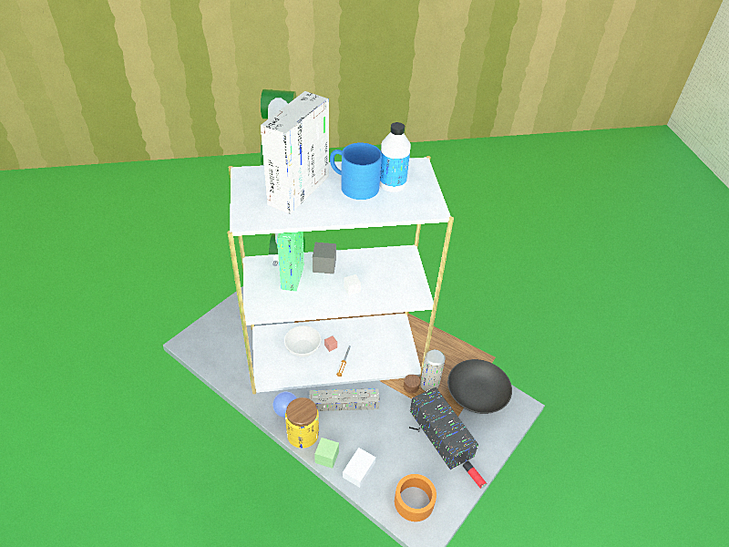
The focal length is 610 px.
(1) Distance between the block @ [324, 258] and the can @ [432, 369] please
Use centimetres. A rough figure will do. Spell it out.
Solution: Forty-one centimetres
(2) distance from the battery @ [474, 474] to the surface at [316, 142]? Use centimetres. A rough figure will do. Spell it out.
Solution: Eighty-nine centimetres
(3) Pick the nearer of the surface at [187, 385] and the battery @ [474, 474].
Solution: The battery @ [474, 474]
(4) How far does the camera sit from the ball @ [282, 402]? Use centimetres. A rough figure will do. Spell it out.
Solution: One hundred fifty-eight centimetres
